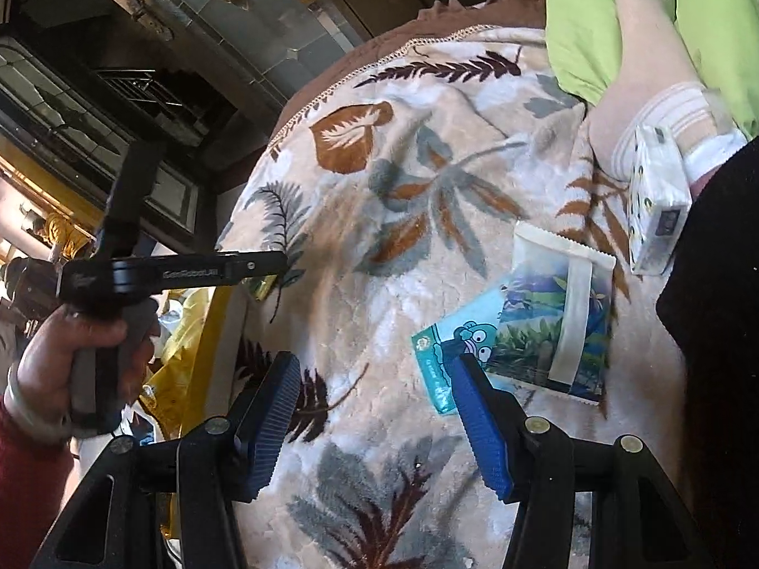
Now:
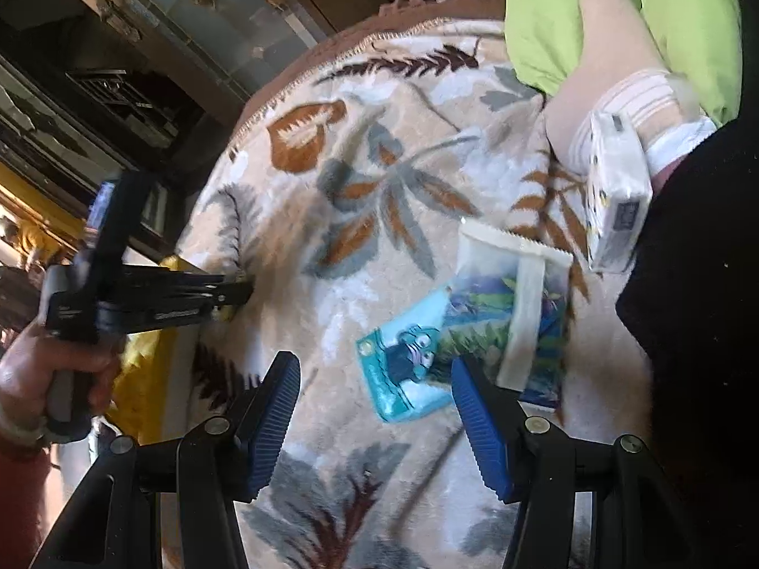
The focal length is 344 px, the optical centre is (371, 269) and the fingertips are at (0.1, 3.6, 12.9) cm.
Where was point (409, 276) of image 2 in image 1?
[462, 275]
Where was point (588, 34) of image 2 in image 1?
[627, 46]
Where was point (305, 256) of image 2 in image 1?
[357, 254]
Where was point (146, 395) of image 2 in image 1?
[187, 386]
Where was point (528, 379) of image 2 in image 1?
[577, 373]
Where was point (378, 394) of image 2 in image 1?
[435, 387]
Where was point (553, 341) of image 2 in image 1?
[599, 338]
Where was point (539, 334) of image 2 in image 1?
[587, 331]
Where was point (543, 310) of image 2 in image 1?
[590, 309]
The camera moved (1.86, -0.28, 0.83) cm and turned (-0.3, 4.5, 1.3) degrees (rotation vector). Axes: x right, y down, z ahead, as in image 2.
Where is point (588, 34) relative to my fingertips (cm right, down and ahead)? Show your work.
In image 1: (627, 46)
Lens distortion: too large to triangulate
Depth ≈ 16.8 cm
Right of the camera ≈ 15.8 cm
Down from the camera ≈ -17.1 cm
From the fingertips = (right, down, depth) − fingertips = (15.8, -17.1, 16.8) − (0.1, 3.6, 12.9) = (15.7, -20.7, 3.9) cm
Would closing now pinch that exact spot? no
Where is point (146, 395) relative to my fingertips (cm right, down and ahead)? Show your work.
In image 1: (187, 386)
Lens distortion: too large to triangulate
Depth ≈ 23.6 cm
Right of the camera ≈ -19.6 cm
Down from the camera ≈ 11.0 cm
From the fingertips = (right, down, depth) − fingertips = (-19.6, 11.0, 23.6) − (0.1, 3.6, 12.9) = (-19.7, 7.4, 10.7) cm
Would closing now pinch that exact spot? no
